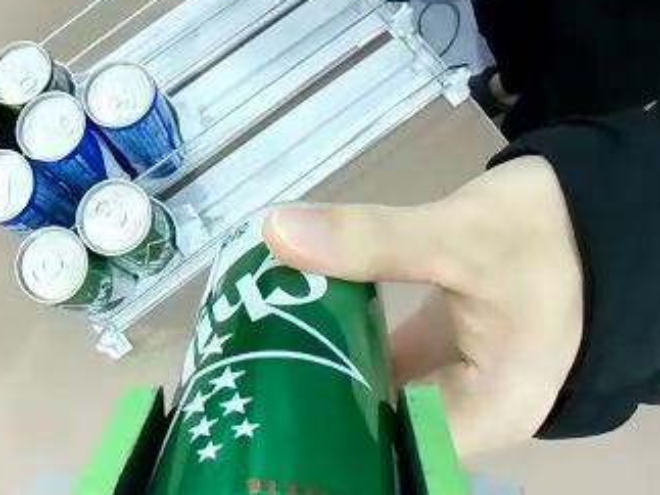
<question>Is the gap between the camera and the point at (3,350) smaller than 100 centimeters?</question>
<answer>yes</answer>
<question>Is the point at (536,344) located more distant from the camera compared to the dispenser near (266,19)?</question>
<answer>no</answer>
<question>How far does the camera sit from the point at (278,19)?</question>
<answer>64 centimeters</answer>
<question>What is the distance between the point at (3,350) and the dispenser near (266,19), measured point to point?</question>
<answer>38 centimeters</answer>
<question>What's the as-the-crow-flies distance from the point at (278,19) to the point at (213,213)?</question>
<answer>19 centimeters</answer>
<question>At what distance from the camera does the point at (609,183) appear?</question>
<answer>25 centimeters</answer>
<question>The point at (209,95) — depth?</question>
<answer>63 centimeters</answer>
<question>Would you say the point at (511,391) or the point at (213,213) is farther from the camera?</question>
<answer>the point at (213,213)</answer>
